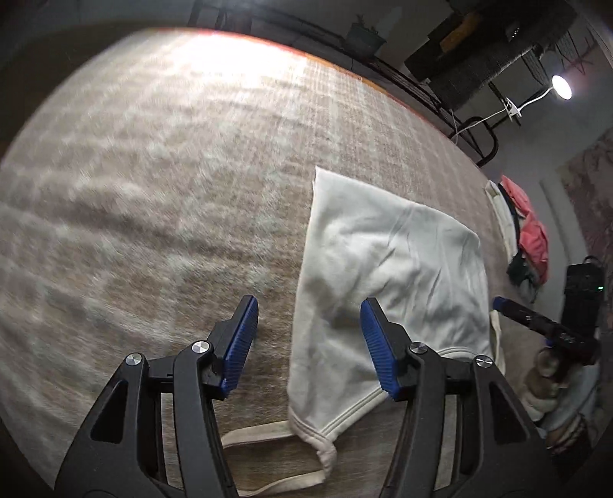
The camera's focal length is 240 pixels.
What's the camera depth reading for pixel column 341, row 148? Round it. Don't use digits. Twenty-one centimetres.
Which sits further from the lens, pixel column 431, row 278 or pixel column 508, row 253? Pixel column 508, row 253.
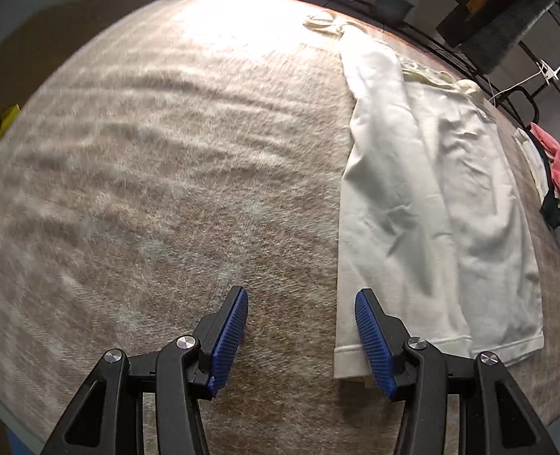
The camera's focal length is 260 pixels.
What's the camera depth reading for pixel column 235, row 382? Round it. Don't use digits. Eleven centimetres.
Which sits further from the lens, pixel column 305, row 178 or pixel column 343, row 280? Pixel column 305, row 178.
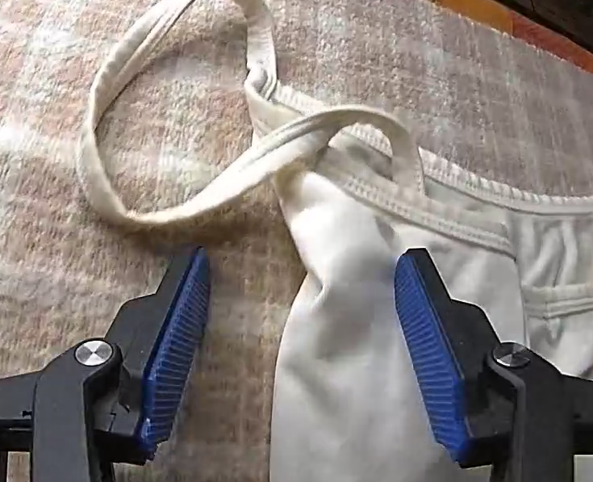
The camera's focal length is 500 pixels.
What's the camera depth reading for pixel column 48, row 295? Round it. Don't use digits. Eleven centimetres.
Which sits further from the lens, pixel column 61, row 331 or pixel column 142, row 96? Pixel column 142, row 96.
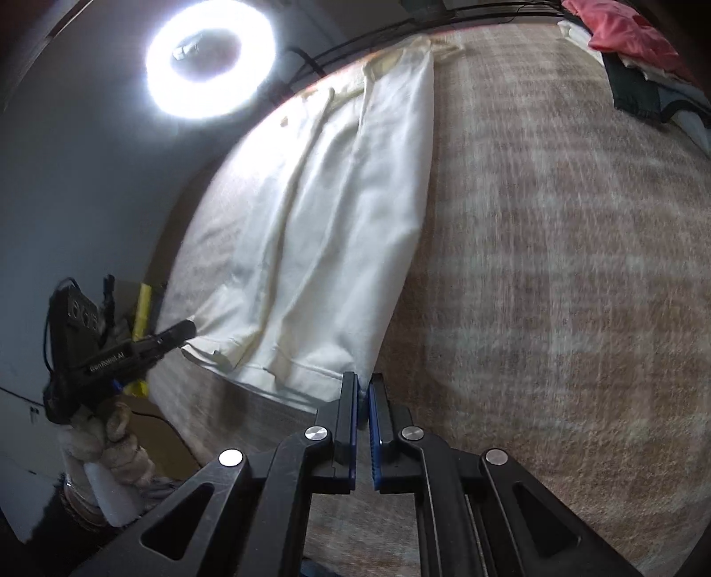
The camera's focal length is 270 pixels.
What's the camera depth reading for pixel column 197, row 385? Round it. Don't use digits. Twenty-nine centimetres.
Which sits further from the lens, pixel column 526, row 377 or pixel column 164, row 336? Pixel column 164, row 336.
